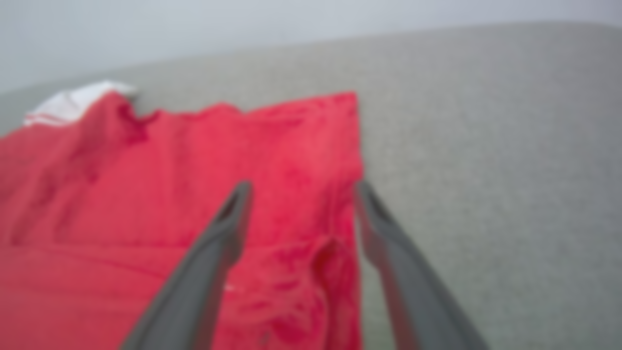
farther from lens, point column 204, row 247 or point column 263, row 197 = point column 263, row 197
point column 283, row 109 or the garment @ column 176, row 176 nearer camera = the garment @ column 176, row 176
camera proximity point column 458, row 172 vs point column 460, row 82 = point column 458, row 172
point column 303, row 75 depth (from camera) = 11.0 inches
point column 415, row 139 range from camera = 7.8 inches
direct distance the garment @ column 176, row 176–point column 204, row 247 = 5.8 inches
